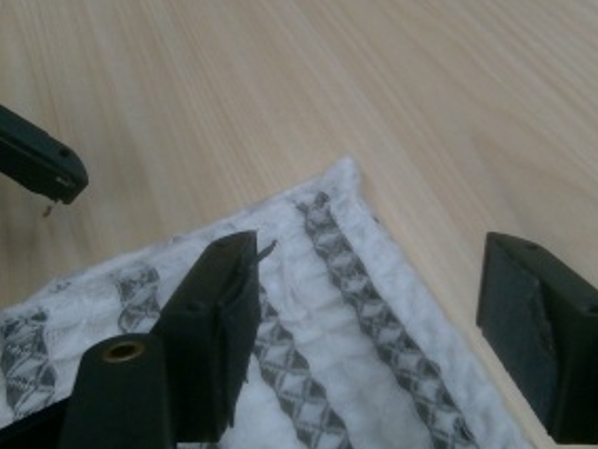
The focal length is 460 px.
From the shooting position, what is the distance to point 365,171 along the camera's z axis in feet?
0.610

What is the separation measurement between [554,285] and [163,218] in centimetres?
14.4

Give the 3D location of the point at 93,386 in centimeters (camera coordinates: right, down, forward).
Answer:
(-2.6, 2.1, 6.0)

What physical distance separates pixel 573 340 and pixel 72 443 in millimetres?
68

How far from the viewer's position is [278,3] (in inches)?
9.60

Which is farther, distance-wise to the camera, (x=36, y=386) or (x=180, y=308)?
(x=36, y=386)

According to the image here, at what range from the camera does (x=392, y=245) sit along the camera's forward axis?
161 mm

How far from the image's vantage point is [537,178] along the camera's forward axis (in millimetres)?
179

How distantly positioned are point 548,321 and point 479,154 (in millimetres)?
128

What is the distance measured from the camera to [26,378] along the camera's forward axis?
14.2 cm

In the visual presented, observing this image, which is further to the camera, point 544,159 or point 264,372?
point 544,159

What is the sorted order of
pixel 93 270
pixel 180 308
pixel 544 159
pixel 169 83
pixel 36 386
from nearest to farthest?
pixel 180 308, pixel 36 386, pixel 93 270, pixel 544 159, pixel 169 83

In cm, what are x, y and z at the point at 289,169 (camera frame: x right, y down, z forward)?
(-0.4, -2.2, 18.9)

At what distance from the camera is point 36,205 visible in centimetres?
18.7

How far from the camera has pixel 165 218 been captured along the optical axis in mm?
181

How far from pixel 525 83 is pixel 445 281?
11.1 centimetres

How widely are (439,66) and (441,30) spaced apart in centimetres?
2.6

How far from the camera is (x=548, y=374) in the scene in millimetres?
71

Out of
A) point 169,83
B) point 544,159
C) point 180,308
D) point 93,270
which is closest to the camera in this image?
point 180,308

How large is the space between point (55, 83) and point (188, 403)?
7.97 inches

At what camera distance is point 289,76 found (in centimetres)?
21.6

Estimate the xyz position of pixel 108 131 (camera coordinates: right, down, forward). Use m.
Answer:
(-0.082, -0.040, 0.205)

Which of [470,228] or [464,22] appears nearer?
[470,228]
